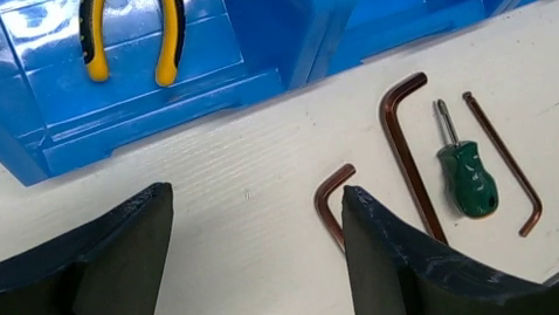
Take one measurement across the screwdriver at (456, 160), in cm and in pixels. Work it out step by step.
Actual size ≈ 2.9 cm
Opposite edges: (442, 168), (477, 151)
Apparent size = √((477 - 442)² + (168 - 151)²) = 39 px
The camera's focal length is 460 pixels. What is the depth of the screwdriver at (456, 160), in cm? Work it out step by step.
Depth = focal length × actual size / apparent size = 460 × 2.9 / 39 = 34.2 cm
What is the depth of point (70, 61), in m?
0.262
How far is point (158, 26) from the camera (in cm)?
27.7
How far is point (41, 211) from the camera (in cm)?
26.7
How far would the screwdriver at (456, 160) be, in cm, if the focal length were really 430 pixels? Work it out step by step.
Depth = focal length × actual size / apparent size = 430 × 2.9 / 39 = 32.0 cm
